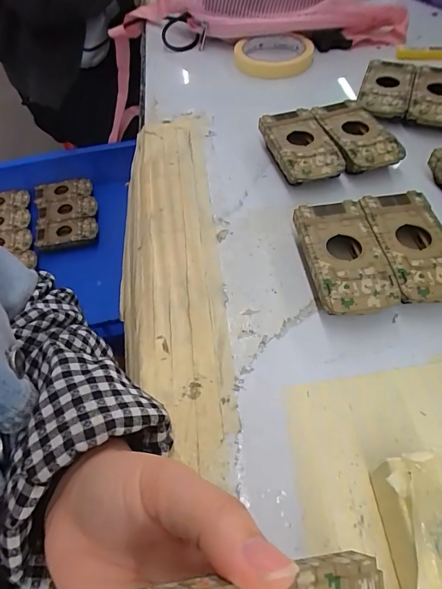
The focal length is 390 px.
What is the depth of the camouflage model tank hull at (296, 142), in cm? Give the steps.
Edges: (259, 118), (344, 171)
Real size ≈ 9.2 cm
Size in pixels = √((344 - 259)² + (171 - 118)²) = 100 px
Depth = focal length × real size / size in pixels = 390 × 9.2 / 100 = 35.9 cm
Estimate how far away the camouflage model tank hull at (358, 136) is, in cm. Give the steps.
Edges: (312, 109), (405, 156)
Real size ≈ 9.8 cm
Size in pixels = √((405 - 312)² + (156 - 109)²) = 104 px
Depth = focal length × real size / size in pixels = 390 × 9.8 / 104 = 36.8 cm
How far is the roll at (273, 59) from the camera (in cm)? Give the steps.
Edges: (233, 59), (314, 54)
Real size ≈ 10.2 cm
Size in pixels = √((314 - 233)² + (59 - 54)²) = 81 px
Depth = focal length × real size / size in pixels = 390 × 10.2 / 81 = 49.1 cm
